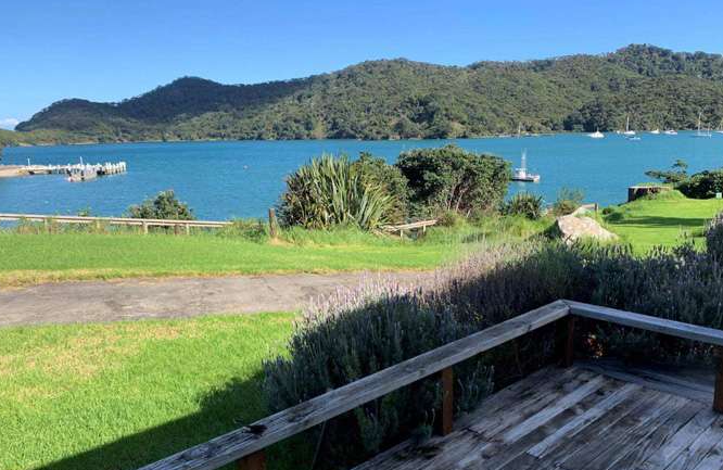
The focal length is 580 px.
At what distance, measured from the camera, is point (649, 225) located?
57.2ft

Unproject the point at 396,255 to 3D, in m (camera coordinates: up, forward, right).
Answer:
(-0.44, 12.25, 0.75)

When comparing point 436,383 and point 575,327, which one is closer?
point 436,383

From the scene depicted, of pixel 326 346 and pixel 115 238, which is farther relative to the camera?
pixel 115 238

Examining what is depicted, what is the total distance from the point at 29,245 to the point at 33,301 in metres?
4.42

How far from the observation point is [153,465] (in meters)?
2.00

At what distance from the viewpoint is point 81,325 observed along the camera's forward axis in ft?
21.9

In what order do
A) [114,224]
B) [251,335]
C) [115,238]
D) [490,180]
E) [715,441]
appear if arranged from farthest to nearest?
1. [490,180]
2. [114,224]
3. [115,238]
4. [251,335]
5. [715,441]

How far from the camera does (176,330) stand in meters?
6.52

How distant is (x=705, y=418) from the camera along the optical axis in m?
3.38

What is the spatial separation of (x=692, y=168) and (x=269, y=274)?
7999 centimetres

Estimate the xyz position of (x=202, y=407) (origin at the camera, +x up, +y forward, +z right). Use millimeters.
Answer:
(-1288, 4324, -1186)

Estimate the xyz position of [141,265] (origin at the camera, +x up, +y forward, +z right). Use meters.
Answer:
(-0.52, 9.92, -3.76)

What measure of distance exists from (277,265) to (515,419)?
7328mm

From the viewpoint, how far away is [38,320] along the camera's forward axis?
23.0 ft

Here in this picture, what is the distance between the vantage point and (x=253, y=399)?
441 cm

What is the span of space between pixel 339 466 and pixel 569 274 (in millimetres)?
2931

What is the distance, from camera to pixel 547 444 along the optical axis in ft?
10.1

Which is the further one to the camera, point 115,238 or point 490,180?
point 490,180

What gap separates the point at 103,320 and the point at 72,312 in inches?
27.3

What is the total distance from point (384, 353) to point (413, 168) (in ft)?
78.2

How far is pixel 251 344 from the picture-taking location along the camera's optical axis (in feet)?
19.6

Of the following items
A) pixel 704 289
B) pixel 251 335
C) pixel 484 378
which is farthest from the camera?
pixel 251 335
